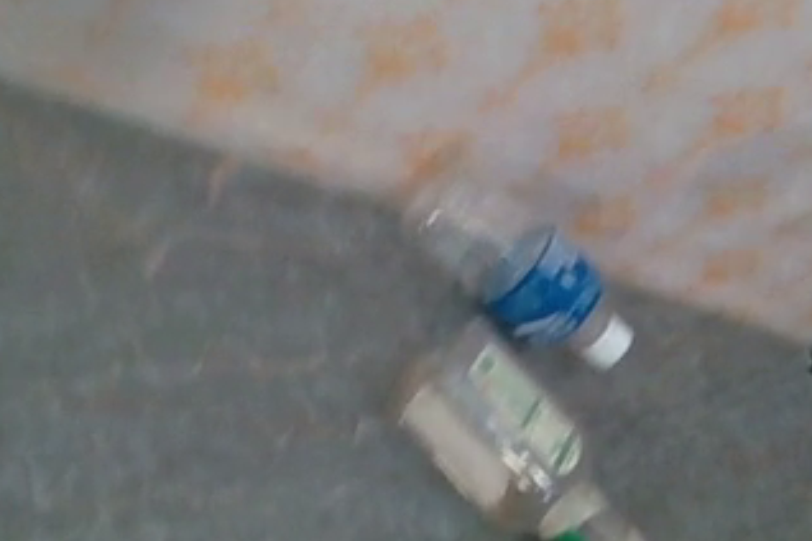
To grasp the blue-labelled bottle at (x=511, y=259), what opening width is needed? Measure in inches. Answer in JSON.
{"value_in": 2.6}
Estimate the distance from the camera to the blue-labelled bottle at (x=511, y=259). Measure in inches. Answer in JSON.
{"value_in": 23.6}
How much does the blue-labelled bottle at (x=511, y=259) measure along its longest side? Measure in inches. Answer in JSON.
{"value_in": 6.2}
